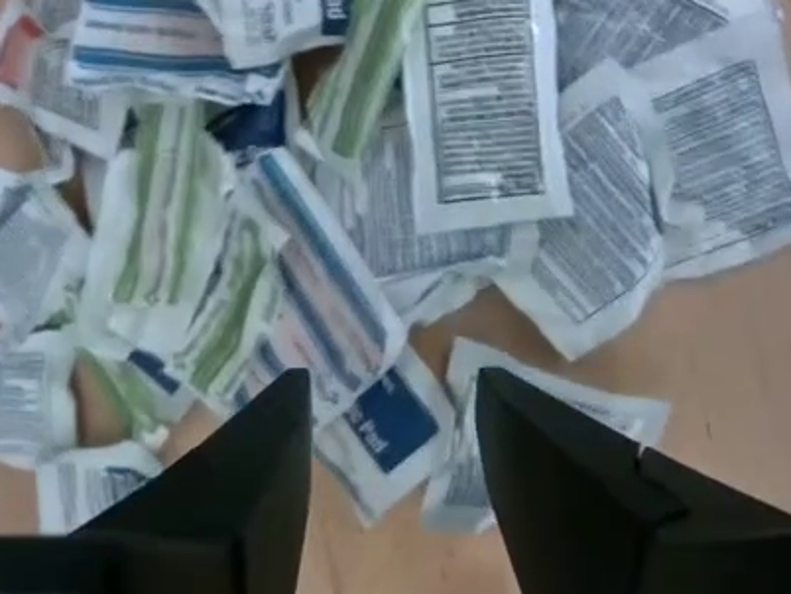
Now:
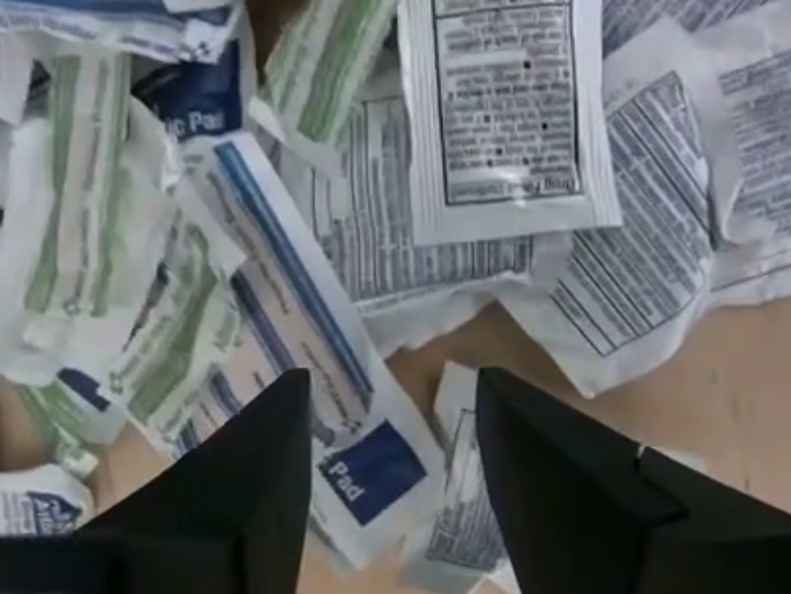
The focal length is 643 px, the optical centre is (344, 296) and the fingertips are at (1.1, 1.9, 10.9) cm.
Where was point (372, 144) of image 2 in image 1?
[387, 159]
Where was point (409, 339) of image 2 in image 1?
[423, 315]
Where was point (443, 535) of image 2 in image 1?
[458, 486]
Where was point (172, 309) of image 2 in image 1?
[227, 294]
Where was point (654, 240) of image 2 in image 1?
[611, 226]
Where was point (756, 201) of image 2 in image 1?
[692, 194]
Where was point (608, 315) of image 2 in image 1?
[580, 288]
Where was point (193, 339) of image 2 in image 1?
[245, 315]
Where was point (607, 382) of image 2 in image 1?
[584, 346]
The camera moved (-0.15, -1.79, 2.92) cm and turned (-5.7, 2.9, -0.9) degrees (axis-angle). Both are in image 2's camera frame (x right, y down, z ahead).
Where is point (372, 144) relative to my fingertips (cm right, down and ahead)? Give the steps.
Match in image 1: (387, 159)
Lens distortion: small
Corrected for the turn = (387, 159) rotated by (5.7, -2.9, 0.9) degrees = (358, 91)
Disparity in y = 91 - 144 = -53 px
Pixels from centre = 91 - 296 = -205 px
Depth = (focal length × move down - pixels from centre × move ahead) / disparity = (643 × (-1.79) - (-205) × 2.92) / (-53) = (-1150.97 - (-598.6)) / (-53) = -552.37 / (-53) = 10.4 cm
Right of the camera = (x - centre x) × depth / focal length = (372 - 344) × 10.4 / 643 = 0.5 cm
Down from the camera = (y - centre y) × depth / focal length = (144 - 296) × 10.4 / 643 = -2.5 cm
Offset = (right, down, depth) - fingertips = (0.5, -2.5, 10.4) - (1.1, 1.9, 10.9) = (-0.6, -4.4, -0.5) cm
Would closing now pinch that exact spot? no
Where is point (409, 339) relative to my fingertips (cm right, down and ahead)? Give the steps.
Match in image 1: (423, 315)
Lens distortion: small
Corrected for the turn = (423, 315) rotated by (5.7, -2.9, 0.9) degrees = (390, 252)
Disparity in y = 252 - 339 = -87 px
Pixels from centre = 252 - 296 = -44 px
Depth = (focal length × move down - pixels from centre × move ahead) / disparity = (643 × (-1.79) - (-44) × 2.92) / (-87) = (-1150.97 - (-128.48)) / (-87) = -1022.49 / (-87) = 11.8 cm
Right of the camera = (x - centre x) × depth / focal length = (409 - 344) × 11.8 / 643 = 1.2 cm
Down from the camera = (y - centre y) × depth / focal length = (339 - 296) × 11.8 / 643 = 0.8 cm
Offset = (right, down, depth) - fingertips = (1.2, 0.8, 11.8) - (1.1, 1.9, 10.9) = (0.1, -1.1, 0.9) cm
Would closing now pinch that exact spot? maybe
